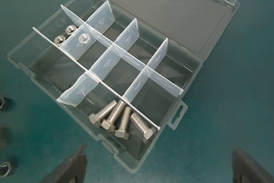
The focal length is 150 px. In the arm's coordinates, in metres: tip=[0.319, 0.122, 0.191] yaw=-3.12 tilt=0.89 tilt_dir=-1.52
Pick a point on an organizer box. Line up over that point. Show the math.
Organizer box: at (20, 63)
Spot straight below the gripper: (159, 149)
Gap right in the image ≈ -0.248 m
Gap up in the image ≈ 0.131 m
Image right, in the arm's axes = (cos(yaw), sin(yaw)) = (cos(-3.12), sin(-3.12)) = (-1.000, -0.022)
Image up, in the arm's axes = (-sin(yaw), cos(yaw)) = (0.022, -1.000)
Move = gap right · image right + gap up · image up = -0.248 · (-1.000, -0.022) + 0.131 · (0.022, -1.000) = (0.251, -0.126) m
New position = tip + move = (0.319, 0.122) + (0.251, -0.126) = (0.570, -0.004) m
Distance to move = √(0.251² + (-0.126)²) = 0.281 m
Lined up before the move (within 0.02 m)? 0.281 ≥ 0.02, so no
